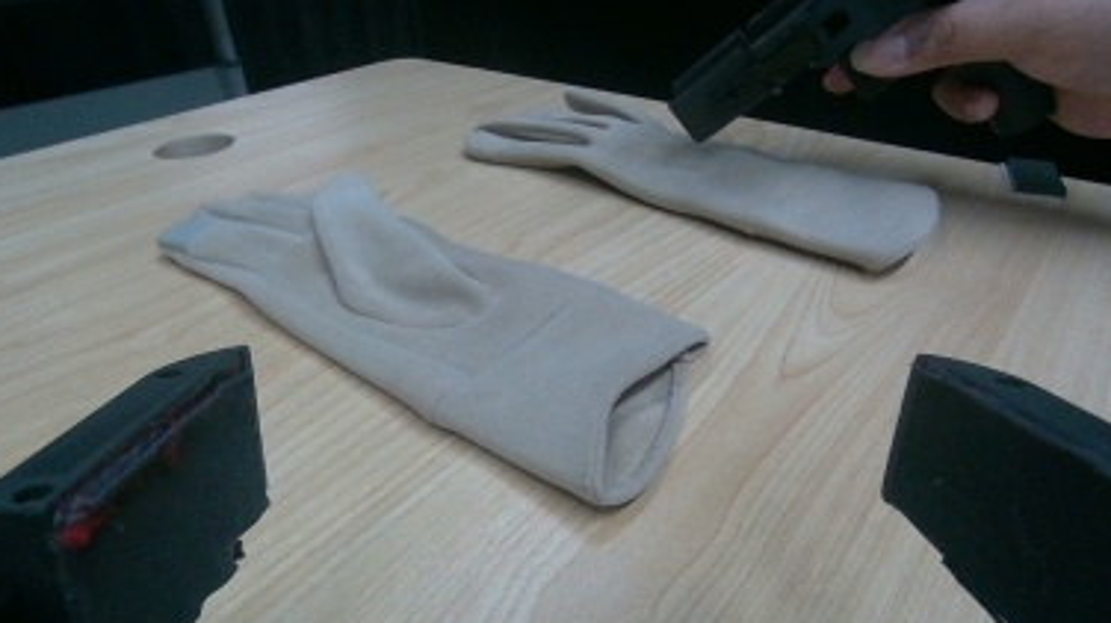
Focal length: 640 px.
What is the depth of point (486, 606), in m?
0.14
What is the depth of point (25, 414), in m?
0.20
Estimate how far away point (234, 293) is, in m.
0.26
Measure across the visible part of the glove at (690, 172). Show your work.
True span: about 22.3 cm
Opposite edges: (504, 121), (923, 236)
Span in pixels = sqrt((923 - 504)^2 + (236 - 121)^2) = 434 px
